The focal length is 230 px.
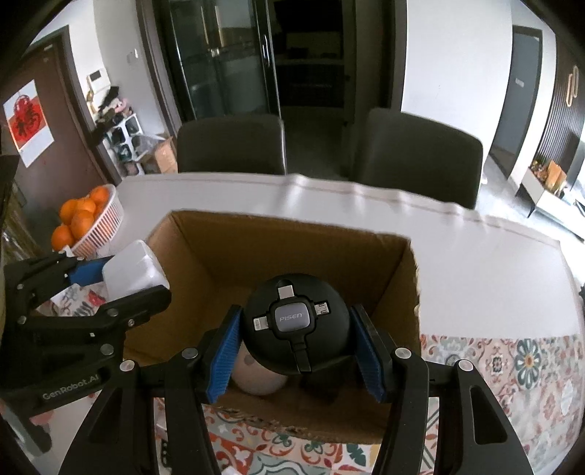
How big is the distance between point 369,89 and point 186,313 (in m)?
1.437

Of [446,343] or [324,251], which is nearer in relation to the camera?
[324,251]

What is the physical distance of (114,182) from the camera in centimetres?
147.0

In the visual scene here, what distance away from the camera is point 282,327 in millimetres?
99

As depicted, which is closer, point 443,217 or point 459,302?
point 459,302

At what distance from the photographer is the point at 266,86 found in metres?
1.074

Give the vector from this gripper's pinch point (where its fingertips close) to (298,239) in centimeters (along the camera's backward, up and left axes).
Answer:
(-6.4, 4.7, -0.1)

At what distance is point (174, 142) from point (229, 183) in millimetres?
1413

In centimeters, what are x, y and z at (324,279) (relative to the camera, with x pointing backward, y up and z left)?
(-23.5, -2.9, -3.1)

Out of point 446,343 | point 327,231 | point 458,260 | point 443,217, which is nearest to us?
point 327,231

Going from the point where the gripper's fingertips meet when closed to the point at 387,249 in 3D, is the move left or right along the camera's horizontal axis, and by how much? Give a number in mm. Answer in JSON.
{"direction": "right", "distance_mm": 74}

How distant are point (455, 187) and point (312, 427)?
659mm

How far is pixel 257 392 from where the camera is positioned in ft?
0.688

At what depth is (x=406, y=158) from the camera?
526 mm

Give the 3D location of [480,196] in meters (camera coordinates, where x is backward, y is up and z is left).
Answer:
(-1.501, 0.503, -1.690)

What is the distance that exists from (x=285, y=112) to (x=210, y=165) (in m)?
2.622

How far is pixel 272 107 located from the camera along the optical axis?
119.2cm

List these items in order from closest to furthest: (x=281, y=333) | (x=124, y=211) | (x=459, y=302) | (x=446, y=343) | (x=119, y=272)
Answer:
1. (x=281, y=333)
2. (x=119, y=272)
3. (x=446, y=343)
4. (x=459, y=302)
5. (x=124, y=211)

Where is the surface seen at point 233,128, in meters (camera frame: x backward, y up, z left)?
(-0.503, 0.316, 0.159)

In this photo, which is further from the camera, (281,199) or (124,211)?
(124,211)

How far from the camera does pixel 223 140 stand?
0.525m

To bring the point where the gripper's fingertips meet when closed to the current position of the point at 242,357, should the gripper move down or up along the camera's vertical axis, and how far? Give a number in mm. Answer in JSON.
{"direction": "down", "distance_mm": 81}

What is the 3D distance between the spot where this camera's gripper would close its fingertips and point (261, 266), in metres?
0.126

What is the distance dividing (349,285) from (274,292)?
0.143 meters

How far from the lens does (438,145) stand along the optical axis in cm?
47.2

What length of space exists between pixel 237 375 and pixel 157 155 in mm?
1730

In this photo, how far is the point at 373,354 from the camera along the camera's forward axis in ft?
0.250
